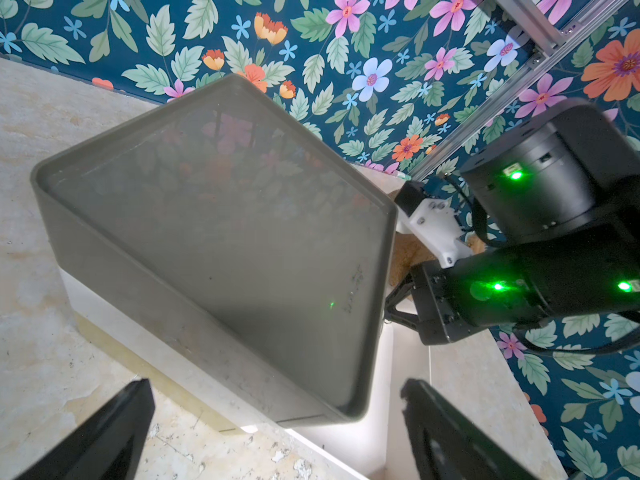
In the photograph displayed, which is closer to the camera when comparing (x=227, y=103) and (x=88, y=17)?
(x=227, y=103)

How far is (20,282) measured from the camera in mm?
233

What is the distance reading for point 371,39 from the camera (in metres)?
0.547

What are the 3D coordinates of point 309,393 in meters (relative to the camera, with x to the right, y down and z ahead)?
(-0.006, 0.072, 0.133)

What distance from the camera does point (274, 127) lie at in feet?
0.793

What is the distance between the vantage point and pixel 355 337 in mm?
174

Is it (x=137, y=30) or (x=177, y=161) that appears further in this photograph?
(x=137, y=30)

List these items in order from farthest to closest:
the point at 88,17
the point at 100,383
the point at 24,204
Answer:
the point at 88,17 > the point at 24,204 > the point at 100,383

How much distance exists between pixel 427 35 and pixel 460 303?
0.570 metres

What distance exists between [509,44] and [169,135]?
78.8 centimetres

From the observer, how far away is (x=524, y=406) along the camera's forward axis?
24.21 inches

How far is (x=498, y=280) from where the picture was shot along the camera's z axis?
8.06 inches

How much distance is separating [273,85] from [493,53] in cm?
50.6

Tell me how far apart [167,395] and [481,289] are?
0.212 meters

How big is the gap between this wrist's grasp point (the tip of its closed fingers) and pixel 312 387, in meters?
0.050

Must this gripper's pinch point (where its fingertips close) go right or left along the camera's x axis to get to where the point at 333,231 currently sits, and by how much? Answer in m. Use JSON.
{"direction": "right", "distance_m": 0.022}

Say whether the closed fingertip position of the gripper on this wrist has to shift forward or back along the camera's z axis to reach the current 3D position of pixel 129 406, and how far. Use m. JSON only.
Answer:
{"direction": "back", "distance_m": 0.031}

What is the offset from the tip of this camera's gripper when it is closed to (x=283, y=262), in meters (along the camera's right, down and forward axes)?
(-0.011, -0.037, 0.079)

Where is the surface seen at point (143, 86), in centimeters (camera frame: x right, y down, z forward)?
(-33.5, -27.3, 46.2)

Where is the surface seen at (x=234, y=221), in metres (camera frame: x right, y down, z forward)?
(-0.056, -0.011, 0.167)

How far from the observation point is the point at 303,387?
5.26 inches

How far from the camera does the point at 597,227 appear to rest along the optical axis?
16.6cm

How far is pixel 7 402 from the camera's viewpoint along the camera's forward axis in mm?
192

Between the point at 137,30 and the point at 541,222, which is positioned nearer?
the point at 541,222

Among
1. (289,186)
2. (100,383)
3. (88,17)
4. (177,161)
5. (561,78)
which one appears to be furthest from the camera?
(561,78)

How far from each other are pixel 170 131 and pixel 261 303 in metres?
0.127

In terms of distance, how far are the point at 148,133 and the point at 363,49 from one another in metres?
0.531
